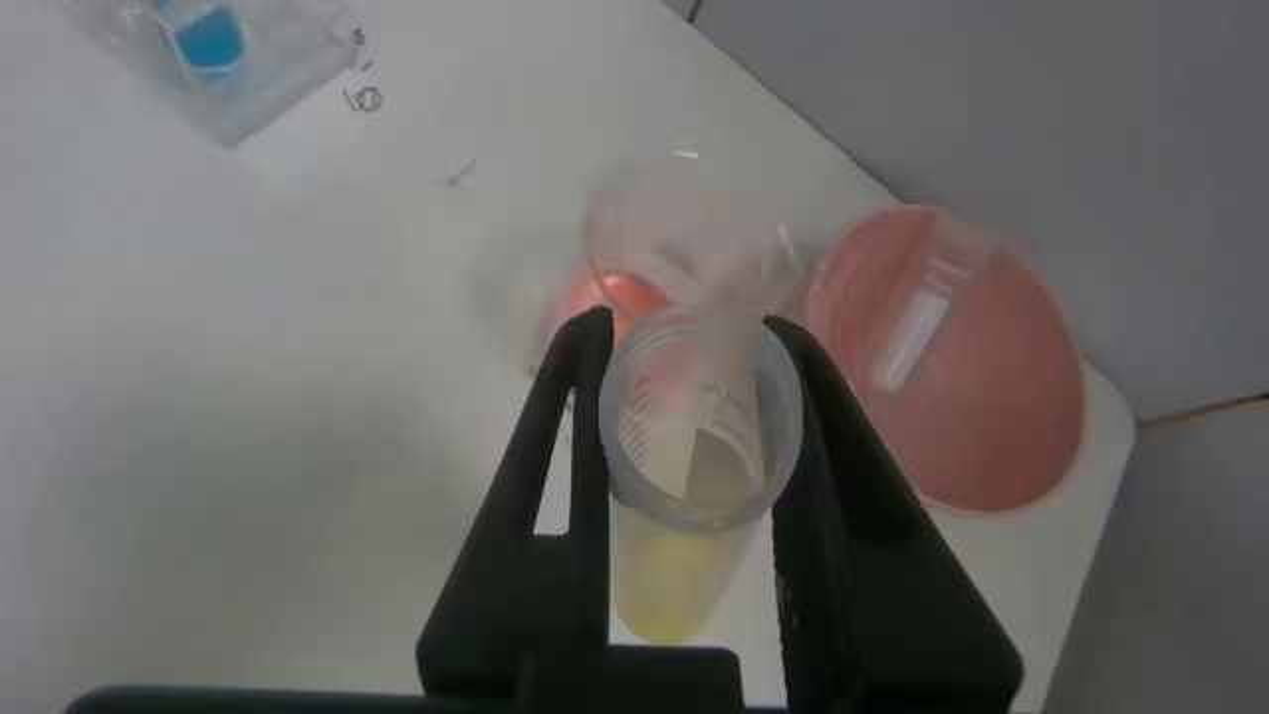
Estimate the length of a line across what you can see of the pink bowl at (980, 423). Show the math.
Actual size ≈ 14.7 cm
Edges: (867, 218), (1050, 492)
Size in the image = √((1050 − 867)² + (492 − 218)²) = 329 px
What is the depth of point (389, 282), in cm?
30.6
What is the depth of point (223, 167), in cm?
30.1
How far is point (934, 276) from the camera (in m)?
0.338
